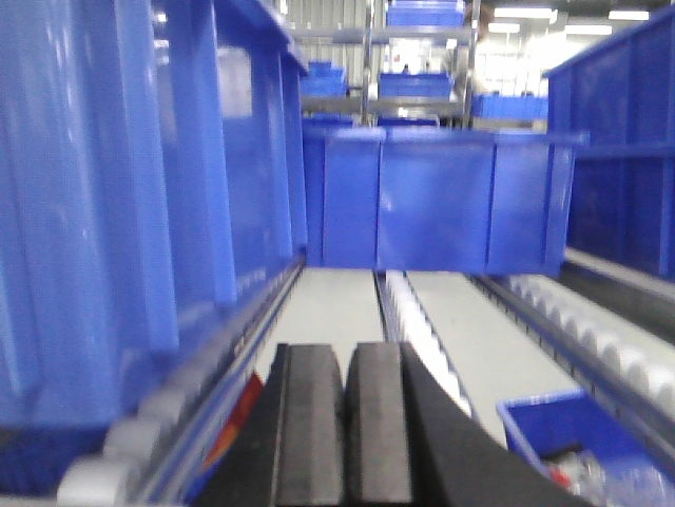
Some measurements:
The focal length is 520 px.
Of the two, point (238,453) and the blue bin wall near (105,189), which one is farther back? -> The farther one is the blue bin wall near (105,189).
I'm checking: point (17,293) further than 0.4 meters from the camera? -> no
